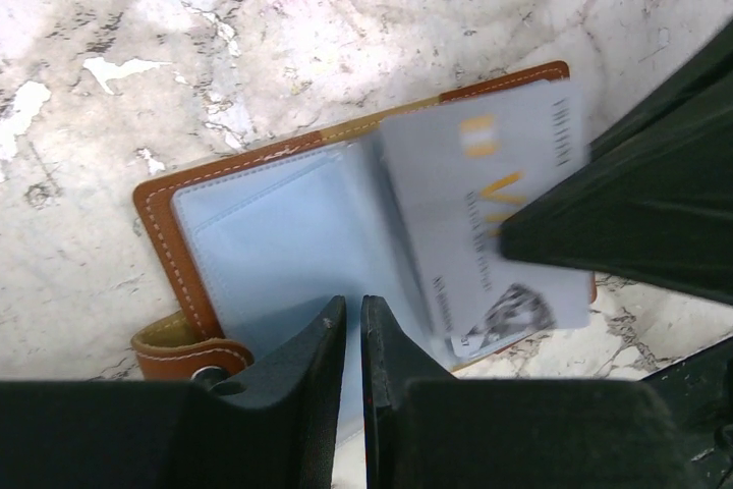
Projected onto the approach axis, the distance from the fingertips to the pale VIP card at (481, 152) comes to 2.8 centimetres.
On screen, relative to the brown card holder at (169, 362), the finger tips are higher.
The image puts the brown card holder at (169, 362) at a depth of 11.7 centimetres.
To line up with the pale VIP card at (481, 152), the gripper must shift right.
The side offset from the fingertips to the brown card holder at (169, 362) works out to 4.8 centimetres to the left.
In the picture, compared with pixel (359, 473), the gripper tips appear higher.
